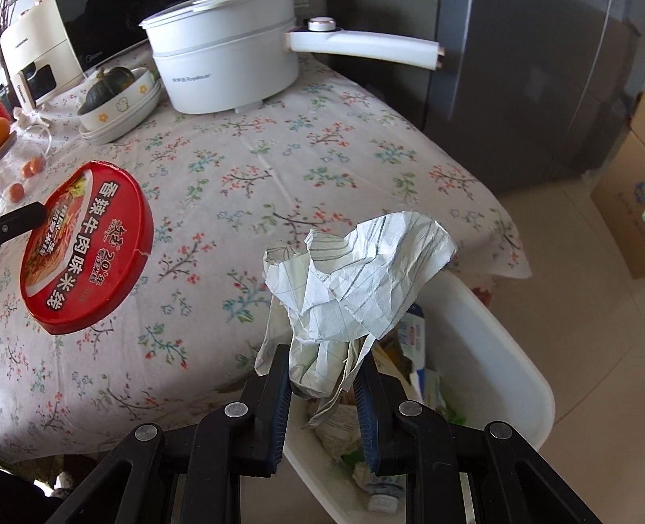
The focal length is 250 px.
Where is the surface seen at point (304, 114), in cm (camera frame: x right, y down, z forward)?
(-2.6, -21.1, 34.9)

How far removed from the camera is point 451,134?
421 mm

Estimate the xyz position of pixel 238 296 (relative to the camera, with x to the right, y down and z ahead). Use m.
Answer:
(-0.066, 0.020, 0.216)

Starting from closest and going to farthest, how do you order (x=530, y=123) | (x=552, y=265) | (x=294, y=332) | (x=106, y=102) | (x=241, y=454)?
1. (x=241, y=454)
2. (x=294, y=332)
3. (x=106, y=102)
4. (x=530, y=123)
5. (x=552, y=265)

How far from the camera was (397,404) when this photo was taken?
80mm

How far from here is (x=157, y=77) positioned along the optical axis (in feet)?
1.216

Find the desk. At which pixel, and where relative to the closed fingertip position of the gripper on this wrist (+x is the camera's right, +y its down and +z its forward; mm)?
(242, 169), offset (-90, -147, 166)

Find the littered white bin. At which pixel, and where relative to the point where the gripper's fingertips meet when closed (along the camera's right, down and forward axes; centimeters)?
(524, 362), offset (19.3, 5.3, 9.0)

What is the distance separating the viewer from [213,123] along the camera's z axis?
356 mm

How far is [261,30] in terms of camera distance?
26.8cm

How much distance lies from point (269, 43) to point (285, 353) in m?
0.383

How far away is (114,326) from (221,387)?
4.51 inches

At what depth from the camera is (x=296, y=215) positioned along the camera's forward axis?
0.254 meters

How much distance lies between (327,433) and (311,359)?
11.10 inches

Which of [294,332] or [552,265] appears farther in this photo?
[552,265]

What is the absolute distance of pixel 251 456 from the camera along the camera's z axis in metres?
0.063

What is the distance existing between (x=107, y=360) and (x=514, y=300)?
0.662 metres

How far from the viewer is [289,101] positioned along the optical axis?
372 millimetres

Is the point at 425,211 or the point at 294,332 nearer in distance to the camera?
the point at 294,332
